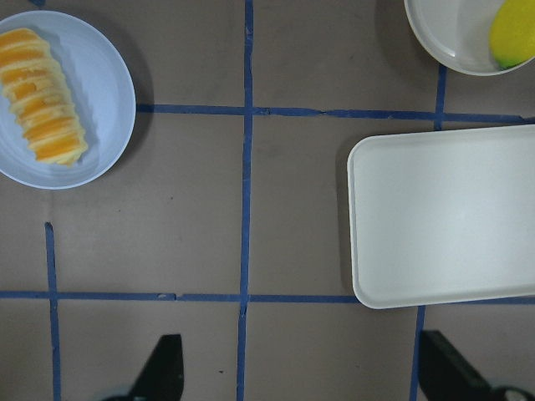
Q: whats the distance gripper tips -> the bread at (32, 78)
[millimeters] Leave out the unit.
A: 420
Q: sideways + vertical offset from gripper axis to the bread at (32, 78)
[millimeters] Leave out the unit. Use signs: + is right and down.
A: -270, -160
